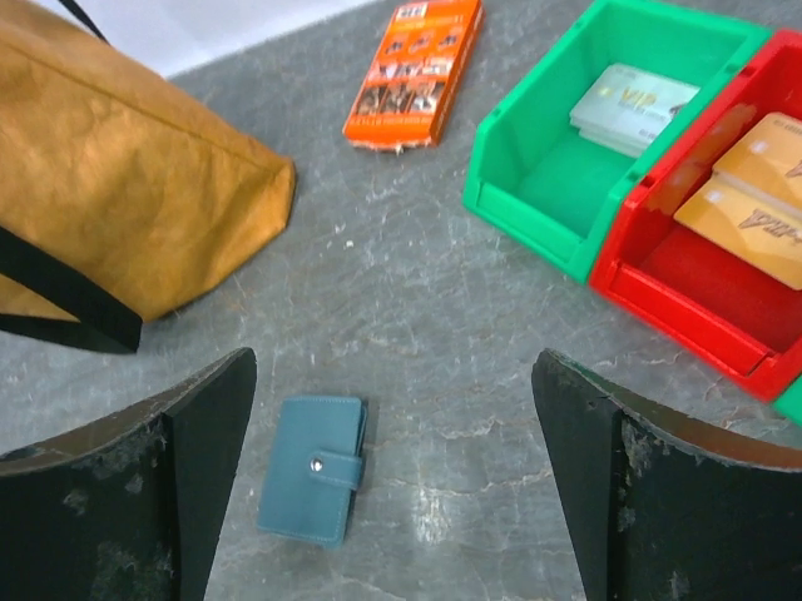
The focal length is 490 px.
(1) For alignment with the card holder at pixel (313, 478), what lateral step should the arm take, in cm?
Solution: left: 6.0 cm
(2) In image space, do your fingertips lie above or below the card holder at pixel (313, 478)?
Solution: above
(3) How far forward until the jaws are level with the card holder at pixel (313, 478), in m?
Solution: around 0.048 m
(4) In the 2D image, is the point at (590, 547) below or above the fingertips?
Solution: below
